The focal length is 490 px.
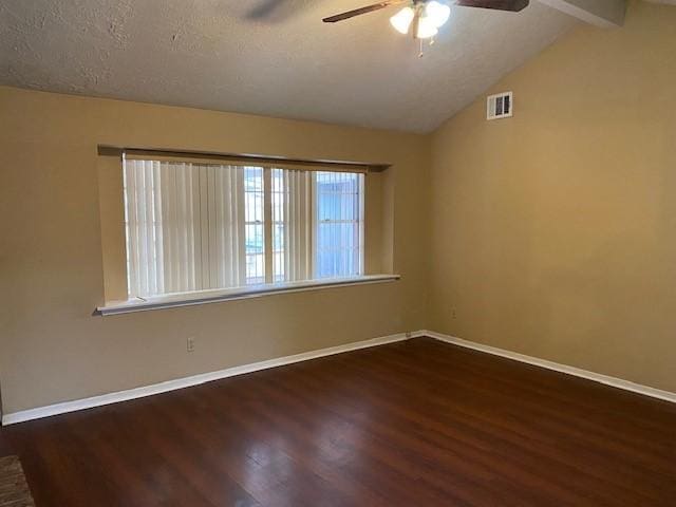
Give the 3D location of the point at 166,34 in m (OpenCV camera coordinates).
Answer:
(-1.07, -1.37, 3.06)

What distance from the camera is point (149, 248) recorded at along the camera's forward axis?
12.9 ft

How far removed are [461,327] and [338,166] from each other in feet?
7.06

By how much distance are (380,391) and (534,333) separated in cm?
166

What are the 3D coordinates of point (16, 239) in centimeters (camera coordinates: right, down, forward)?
(-214, -10, 328)

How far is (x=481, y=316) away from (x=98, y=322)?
139 inches

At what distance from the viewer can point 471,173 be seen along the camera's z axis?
503cm

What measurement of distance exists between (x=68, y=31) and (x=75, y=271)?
5.23 feet

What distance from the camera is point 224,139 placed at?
4.07 metres

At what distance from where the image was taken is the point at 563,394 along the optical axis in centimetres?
382

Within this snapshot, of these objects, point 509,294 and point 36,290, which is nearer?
point 36,290

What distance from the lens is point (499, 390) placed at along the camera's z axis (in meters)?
3.92

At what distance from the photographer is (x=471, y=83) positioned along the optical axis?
461cm

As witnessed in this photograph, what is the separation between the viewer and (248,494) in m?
2.48

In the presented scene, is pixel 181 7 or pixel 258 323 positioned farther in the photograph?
pixel 258 323

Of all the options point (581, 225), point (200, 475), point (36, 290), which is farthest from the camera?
point (581, 225)

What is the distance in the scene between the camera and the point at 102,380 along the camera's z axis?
3.64m

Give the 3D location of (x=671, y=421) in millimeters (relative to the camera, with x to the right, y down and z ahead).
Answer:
(2255, 1140, 3326)

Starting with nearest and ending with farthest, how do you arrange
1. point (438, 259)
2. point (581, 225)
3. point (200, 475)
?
point (200, 475)
point (581, 225)
point (438, 259)

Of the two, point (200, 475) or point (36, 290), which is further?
point (36, 290)

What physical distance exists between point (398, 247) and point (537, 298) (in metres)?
1.51

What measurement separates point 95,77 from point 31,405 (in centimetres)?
228

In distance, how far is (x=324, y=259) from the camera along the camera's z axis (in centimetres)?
507
